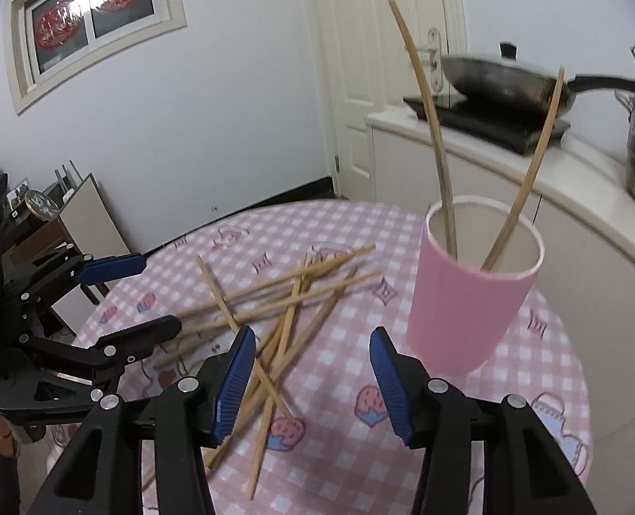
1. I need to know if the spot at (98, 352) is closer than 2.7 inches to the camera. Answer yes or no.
no
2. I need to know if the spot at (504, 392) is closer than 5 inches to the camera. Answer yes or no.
no
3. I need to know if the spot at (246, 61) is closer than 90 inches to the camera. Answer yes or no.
yes
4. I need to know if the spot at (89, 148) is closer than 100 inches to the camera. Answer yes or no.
yes
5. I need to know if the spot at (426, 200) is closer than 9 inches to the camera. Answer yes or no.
no
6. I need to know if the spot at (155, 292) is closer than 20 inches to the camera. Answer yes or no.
yes
